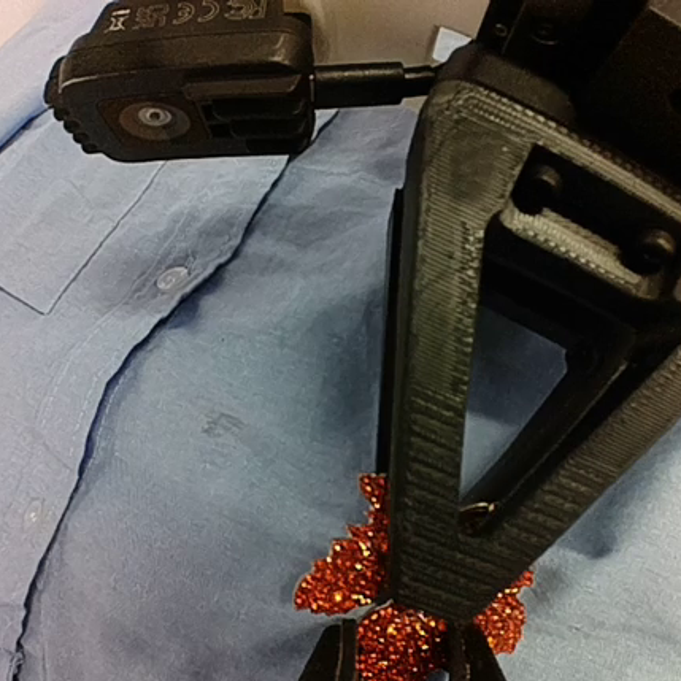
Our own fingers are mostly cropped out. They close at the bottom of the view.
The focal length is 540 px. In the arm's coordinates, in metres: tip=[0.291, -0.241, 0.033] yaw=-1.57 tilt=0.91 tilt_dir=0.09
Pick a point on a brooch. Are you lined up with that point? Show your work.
Brooch: at (400, 643)
Where the gripper would land if lowered straight down: (409, 646)
Offset right in the picture ~ 0.002 m
Offset up in the picture ~ 0.002 m
Picture right, in the arm's axes = (cos(yaw), sin(yaw)) = (cos(-1.57), sin(-1.57)) = (0.001, -1.000)
Picture up, in the arm's axes = (-sin(yaw), cos(yaw)) = (1.000, 0.001)
Move = offset right * picture right + offset up * picture up = 0.002 * (0.001, -1.000) + 0.002 * (1.000, 0.001) = (0.002, -0.002) m
Target = tip + move = (0.291, -0.241) + (0.002, -0.002) = (0.293, -0.243) m
Distance to move = sqrt(0.002**2 + (-0.002)**2) = 0.003 m
Lined up (within 0.02 m)? 0.003 < 0.02, so yes
